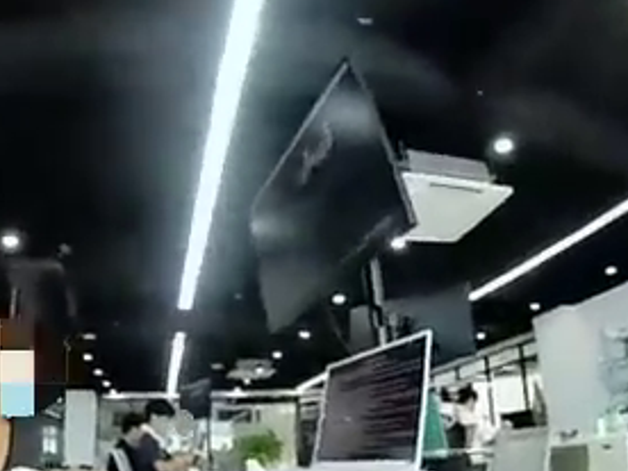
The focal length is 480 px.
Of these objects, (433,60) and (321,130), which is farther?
(433,60)

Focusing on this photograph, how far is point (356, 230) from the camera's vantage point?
0.829 meters

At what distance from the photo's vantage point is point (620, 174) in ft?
11.985

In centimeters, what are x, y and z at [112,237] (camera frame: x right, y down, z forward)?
(-180.1, -2.9, 409.4)

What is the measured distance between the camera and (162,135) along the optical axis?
3.067 m

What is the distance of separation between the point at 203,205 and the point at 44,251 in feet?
6.881

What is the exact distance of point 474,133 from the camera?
129.43 inches

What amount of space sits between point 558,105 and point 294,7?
1.905 m

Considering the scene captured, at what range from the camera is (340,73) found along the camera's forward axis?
862 millimetres

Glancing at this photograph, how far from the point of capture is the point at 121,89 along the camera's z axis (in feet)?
8.757

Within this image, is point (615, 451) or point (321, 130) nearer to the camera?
point (321, 130)

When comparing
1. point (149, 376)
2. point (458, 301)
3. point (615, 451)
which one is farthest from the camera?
point (149, 376)

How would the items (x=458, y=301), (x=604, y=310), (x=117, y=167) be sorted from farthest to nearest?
(x=604, y=310)
(x=117, y=167)
(x=458, y=301)

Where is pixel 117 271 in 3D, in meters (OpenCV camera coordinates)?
(-1.995, 0.324, 4.618)

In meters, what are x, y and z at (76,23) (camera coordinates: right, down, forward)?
(-1.185, -1.209, 2.184)

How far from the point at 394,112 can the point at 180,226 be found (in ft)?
6.783

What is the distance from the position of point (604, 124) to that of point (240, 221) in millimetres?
3136

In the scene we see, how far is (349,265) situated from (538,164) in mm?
3331

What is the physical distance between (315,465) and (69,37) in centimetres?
246.1

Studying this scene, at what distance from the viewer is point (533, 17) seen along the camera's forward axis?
235.9cm

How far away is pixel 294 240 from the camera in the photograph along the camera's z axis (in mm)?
1037

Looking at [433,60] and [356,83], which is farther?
[433,60]

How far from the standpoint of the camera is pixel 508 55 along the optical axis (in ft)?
8.661
